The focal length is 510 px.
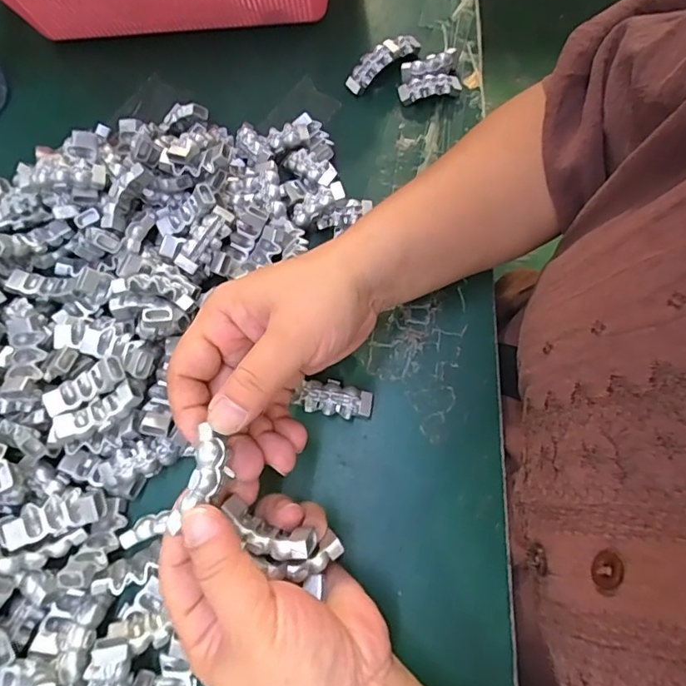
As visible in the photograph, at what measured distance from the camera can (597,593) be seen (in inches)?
7.70

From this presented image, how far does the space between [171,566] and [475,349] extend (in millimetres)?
205

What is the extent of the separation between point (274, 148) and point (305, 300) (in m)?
0.178

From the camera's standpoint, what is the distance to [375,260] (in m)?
0.254

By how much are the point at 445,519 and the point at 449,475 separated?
0.91 inches

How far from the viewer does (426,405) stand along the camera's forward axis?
317 millimetres

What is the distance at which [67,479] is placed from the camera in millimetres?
302

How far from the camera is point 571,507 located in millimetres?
215

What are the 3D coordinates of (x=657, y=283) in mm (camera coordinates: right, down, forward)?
(123, -24, 193)

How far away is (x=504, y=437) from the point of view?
1.032 feet

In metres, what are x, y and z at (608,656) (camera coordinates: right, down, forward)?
(0.093, 0.107, 0.187)

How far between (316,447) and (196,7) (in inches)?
13.74

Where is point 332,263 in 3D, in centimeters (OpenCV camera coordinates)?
(-0.5, -4.0, 24.8)

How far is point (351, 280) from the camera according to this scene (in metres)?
0.244

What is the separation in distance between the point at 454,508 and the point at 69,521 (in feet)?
0.690

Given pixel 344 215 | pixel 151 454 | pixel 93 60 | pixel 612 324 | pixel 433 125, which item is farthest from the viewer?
pixel 93 60

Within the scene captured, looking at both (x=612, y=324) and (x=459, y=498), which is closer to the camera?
(x=612, y=324)

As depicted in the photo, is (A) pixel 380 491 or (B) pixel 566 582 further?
(A) pixel 380 491

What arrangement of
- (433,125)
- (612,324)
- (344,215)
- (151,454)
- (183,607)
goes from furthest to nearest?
1. (433,125)
2. (344,215)
3. (151,454)
4. (183,607)
5. (612,324)

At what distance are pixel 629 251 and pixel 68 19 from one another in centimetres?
44.2

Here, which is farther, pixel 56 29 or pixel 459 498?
pixel 56 29

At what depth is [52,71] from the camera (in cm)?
41.3

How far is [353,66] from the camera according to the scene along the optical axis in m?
0.377
